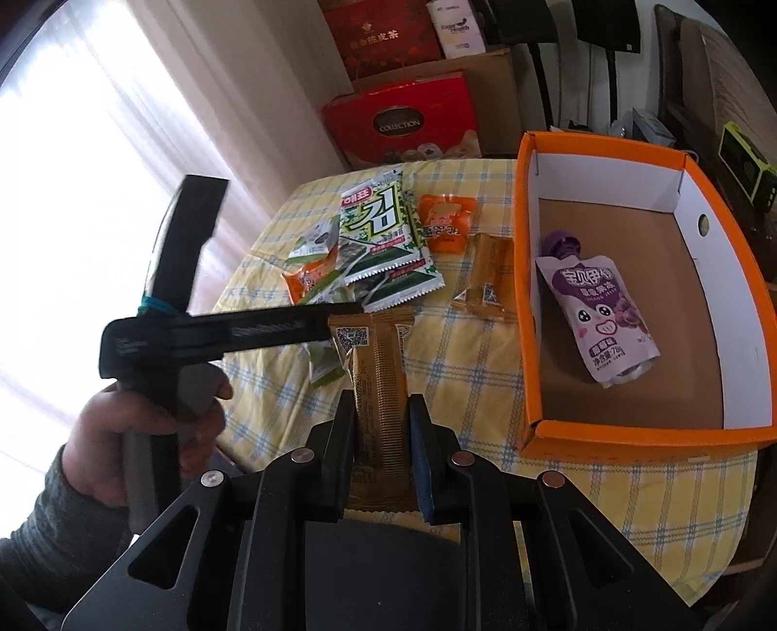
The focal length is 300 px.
Operator: Up or down in the image: which way must the small orange pack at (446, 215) move to reach the yellow checked cloth at (446, 344)?
Robot: Down
Operator: Keeping the small orange pack where it is, which way must the purple jelly pouch be moved to reach it, right or left?
Robot: Left
Operator: The purple jelly pouch stays put while the yellow checked cloth at (446, 344) is moved to it. Is that move closer to the camera or farther from the camera?
Robot: Closer
Operator: relative to the yellow checked cloth at (446, 344), is the purple jelly pouch left or right in the picture?
Robot: Right
Operator: Which way in the image, up or down, should the robot move the purple jelly pouch to put it at the small orange pack?
Robot: Up
Operator: Is the small orange pack wider than 0.08 m across? Write 1 for yes and 0 for no.
Robot: 0
Operator: Tell me whether the small orange pack has to head closer to the camera or farther from the camera to reach the purple jelly pouch.
Robot: Closer
